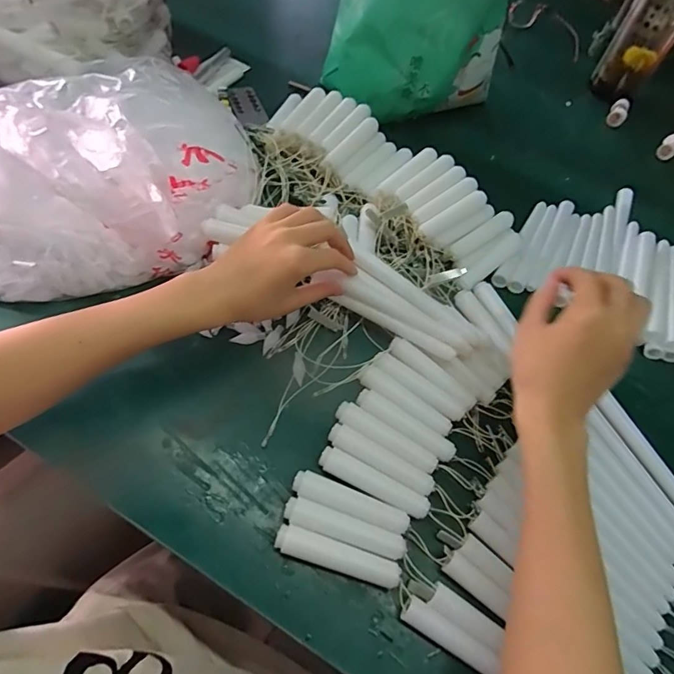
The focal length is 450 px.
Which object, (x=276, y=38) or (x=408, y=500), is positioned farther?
(x=276, y=38)

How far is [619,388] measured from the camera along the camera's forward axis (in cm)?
43.6

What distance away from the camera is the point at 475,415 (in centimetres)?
38.6

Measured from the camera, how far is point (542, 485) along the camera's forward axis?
290mm

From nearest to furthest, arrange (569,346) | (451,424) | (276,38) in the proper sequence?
1. (569,346)
2. (451,424)
3. (276,38)

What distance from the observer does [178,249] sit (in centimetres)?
44.3

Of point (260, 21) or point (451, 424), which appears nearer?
point (451, 424)

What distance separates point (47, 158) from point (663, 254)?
0.582 m

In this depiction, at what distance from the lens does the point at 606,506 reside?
37.2 cm

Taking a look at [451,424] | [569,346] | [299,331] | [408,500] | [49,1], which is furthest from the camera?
[49,1]

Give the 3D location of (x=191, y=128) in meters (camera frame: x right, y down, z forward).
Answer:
(-0.144, -0.207, 0.456)

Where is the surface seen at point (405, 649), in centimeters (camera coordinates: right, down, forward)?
(4.5, 20.7, 29.5)

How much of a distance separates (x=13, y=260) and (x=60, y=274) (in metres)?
0.040

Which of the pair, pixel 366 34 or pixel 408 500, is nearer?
pixel 408 500

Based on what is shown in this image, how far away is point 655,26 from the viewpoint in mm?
599

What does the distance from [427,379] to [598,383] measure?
0.436 ft

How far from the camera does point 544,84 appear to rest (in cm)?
69.6

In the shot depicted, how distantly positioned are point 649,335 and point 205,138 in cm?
48.4

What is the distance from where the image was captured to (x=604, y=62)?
0.679 m

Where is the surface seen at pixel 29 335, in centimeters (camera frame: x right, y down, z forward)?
(-21.1, -0.1, 31.3)

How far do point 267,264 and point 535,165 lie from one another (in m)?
0.431

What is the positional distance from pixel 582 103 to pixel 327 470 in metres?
0.684

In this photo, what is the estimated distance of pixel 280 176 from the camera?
0.510 metres
